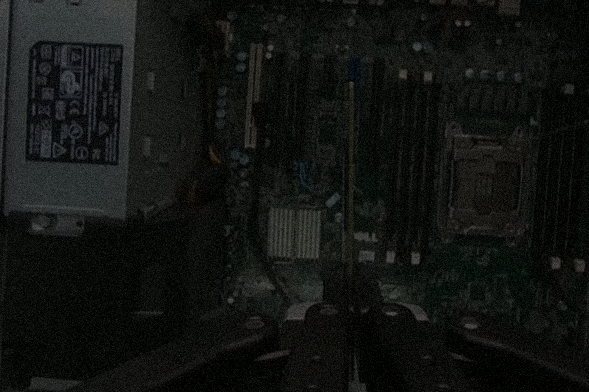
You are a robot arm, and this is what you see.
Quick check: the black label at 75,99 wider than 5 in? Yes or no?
No.
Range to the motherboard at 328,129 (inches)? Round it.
15
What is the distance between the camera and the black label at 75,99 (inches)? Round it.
9
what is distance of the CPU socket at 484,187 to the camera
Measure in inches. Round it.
15
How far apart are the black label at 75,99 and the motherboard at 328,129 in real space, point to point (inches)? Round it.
8
